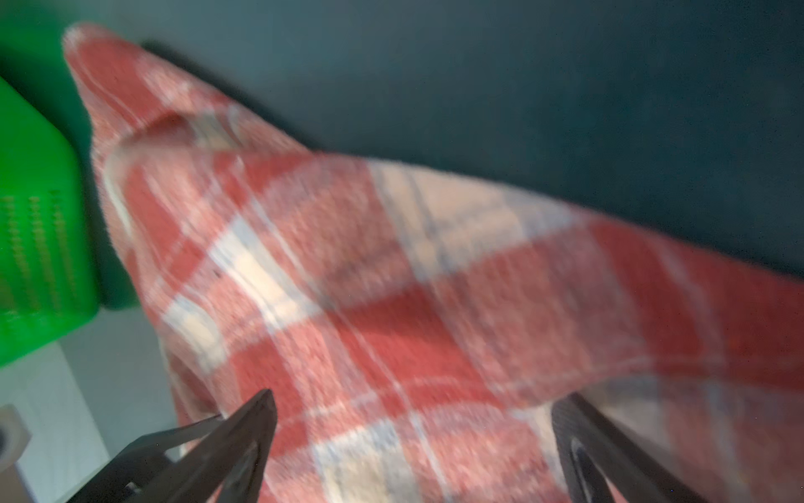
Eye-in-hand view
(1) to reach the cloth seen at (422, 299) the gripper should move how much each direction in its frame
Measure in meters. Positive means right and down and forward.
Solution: 0.006, -0.022, 0.025
